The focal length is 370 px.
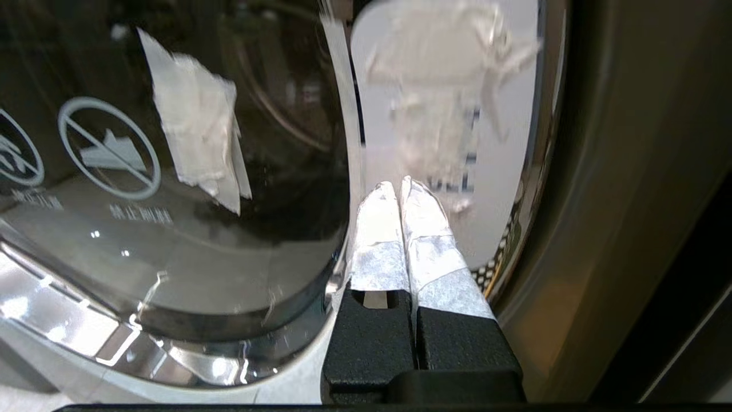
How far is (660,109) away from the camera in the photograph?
0.143m

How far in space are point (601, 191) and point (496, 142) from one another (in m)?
0.064

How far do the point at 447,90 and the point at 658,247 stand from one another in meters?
0.143

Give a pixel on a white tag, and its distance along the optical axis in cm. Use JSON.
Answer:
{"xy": [446, 114], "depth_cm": 13.7}

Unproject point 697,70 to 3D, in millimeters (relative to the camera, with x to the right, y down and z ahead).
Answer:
(120, -49, 133)

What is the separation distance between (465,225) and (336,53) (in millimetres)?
90

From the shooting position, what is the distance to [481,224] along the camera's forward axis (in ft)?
0.545

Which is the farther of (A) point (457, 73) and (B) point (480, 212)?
(B) point (480, 212)

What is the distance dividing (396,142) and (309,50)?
0.048 metres

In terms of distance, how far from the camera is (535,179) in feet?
0.512

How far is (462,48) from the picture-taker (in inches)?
4.87

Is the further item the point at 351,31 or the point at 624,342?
the point at 624,342

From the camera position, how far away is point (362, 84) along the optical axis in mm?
134

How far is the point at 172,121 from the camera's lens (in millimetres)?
177

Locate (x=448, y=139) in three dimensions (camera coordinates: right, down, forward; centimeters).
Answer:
(3.1, -2.5, 14.2)

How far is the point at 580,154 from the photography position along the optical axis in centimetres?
15.3

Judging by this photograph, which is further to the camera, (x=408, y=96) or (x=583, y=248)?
(x=583, y=248)

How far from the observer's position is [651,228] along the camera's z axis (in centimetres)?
17.9
